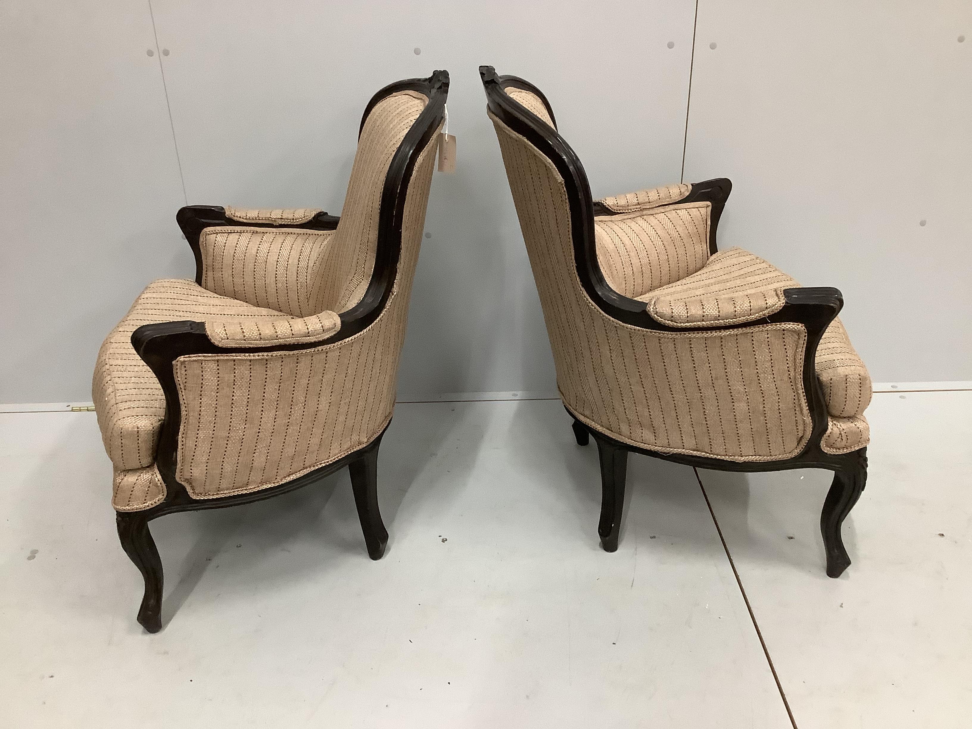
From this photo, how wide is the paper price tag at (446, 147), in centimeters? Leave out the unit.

3.0

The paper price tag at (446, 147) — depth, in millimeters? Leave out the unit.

1563

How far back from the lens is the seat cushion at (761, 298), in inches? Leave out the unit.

52.8

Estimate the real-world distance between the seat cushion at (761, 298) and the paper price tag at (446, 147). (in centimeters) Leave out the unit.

61.7

